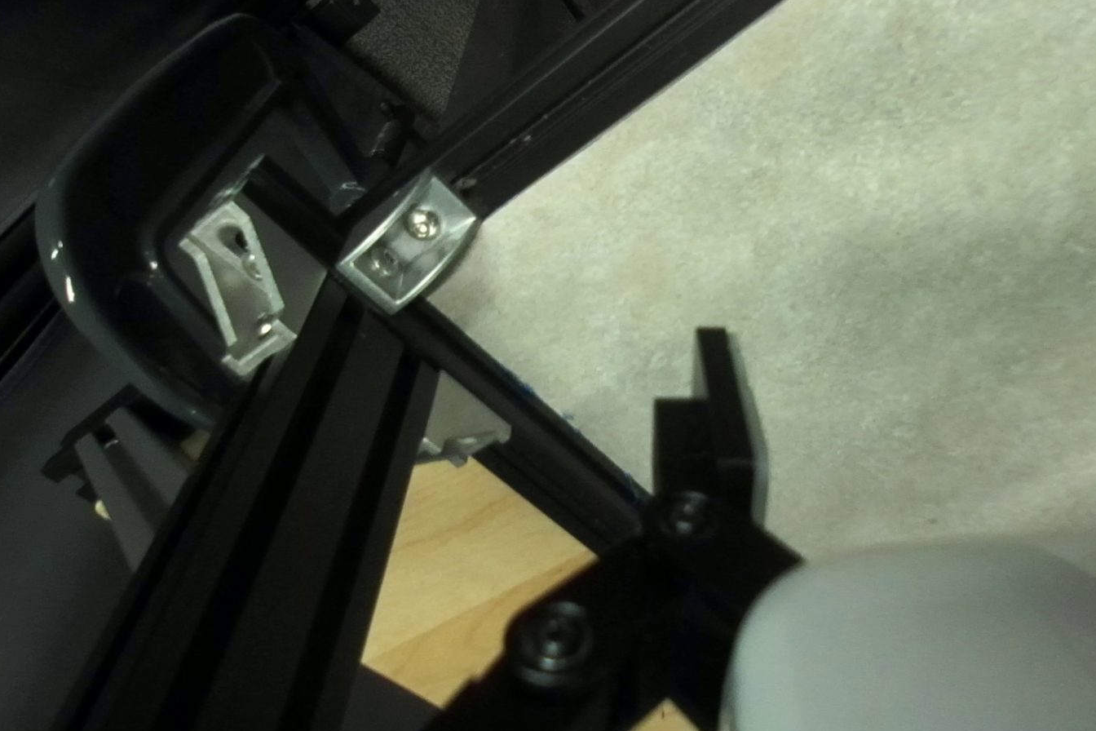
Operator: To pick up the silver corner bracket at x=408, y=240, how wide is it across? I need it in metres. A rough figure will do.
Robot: 0.02
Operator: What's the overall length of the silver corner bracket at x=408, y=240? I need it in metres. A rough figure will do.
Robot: 0.03
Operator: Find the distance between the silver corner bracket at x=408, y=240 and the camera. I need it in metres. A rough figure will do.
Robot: 0.23
